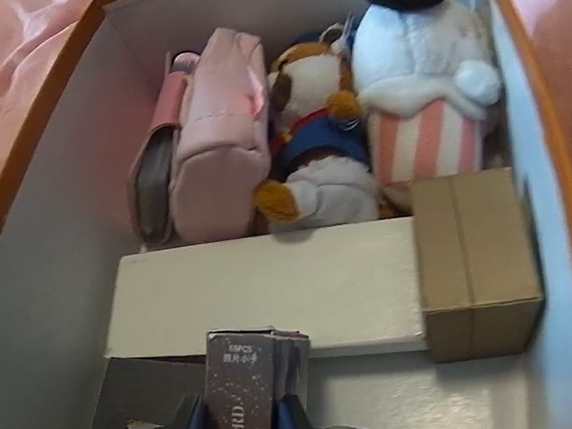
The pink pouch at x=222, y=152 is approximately 4 centimeters in width.
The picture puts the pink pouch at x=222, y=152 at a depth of 21 centimeters.
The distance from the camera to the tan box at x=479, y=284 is 17 centimeters.
